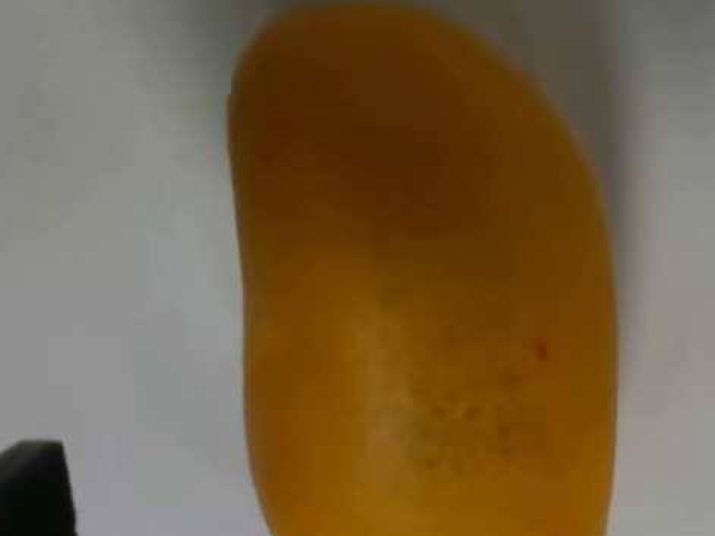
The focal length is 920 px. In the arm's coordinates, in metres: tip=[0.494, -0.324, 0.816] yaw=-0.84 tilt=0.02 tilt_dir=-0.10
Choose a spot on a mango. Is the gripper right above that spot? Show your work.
Mango: pixel (425, 312)
Going straight down, the gripper lands at: (444, 471)
Offset right in the image ≈ -0.002 m
Offset up in the image ≈ 0.022 m
Image right, in the arm's axes = (cos(yaw), sin(yaw)) = (cos(-0.84), sin(-0.84)) = (0.667, -0.745)
Image up, in the arm's axes = (-sin(yaw), cos(yaw)) = (0.745, 0.667)
Move = offset right × image right + offset up × image up = -0.002 × (0.667, -0.745) + 0.022 × (0.745, 0.667) = (0.015, 0.016) m
New position = tip + move = (0.494, -0.324) + (0.015, 0.016) = (0.509, -0.308) m
Length of the move = √(0.015² + 0.016²) = 0.022 m
Lined up (within 0.02 m)? 0.022 ≥ 0.02, so no
